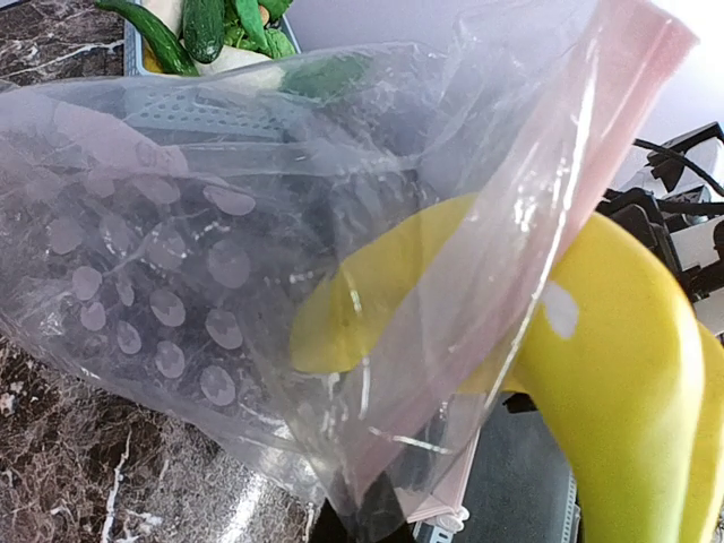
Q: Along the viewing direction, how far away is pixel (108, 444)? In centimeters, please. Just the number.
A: 22.5
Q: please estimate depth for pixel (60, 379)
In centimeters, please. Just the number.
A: 22.1
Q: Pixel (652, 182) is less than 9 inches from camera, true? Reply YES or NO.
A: NO
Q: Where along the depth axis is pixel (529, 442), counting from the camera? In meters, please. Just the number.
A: 0.554
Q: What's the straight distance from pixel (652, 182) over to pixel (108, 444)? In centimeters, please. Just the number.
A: 64.8
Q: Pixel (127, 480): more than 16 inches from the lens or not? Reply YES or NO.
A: NO
